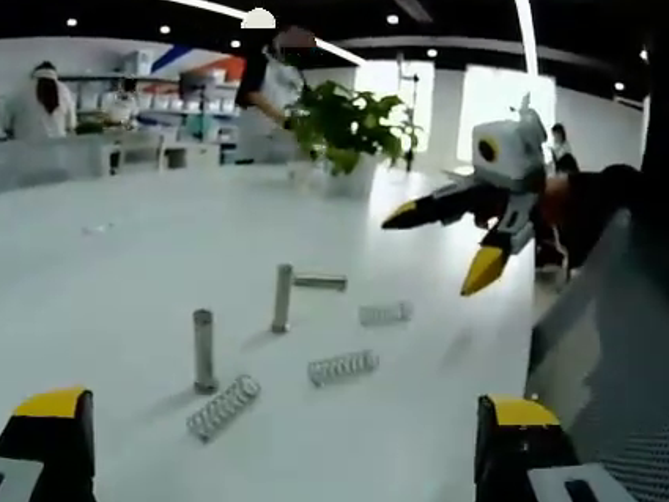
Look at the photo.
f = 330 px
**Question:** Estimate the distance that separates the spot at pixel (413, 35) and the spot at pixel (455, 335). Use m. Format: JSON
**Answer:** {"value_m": 5.09}

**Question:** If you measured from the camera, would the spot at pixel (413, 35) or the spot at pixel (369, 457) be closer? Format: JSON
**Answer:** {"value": "spot at pixel (369, 457)"}

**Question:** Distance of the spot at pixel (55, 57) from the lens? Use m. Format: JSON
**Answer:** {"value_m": 2.75}

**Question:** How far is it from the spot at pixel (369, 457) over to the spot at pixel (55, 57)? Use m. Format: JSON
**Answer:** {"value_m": 5.35}

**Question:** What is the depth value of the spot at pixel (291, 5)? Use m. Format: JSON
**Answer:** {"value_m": 3.66}

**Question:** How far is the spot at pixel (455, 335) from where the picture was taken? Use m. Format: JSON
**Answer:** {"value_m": 0.30}

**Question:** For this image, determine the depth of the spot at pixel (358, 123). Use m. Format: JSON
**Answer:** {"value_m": 0.85}

